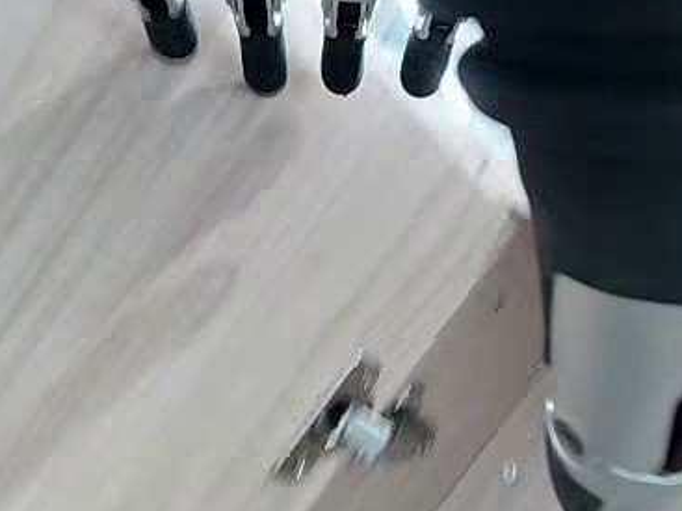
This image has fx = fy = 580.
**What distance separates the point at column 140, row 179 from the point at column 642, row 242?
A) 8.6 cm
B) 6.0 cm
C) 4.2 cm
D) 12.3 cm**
D

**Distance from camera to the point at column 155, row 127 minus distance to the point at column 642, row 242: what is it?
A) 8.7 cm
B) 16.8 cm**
A

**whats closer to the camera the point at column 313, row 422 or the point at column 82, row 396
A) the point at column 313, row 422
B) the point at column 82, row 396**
B

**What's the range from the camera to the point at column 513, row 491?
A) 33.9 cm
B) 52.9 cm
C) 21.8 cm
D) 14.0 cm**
B

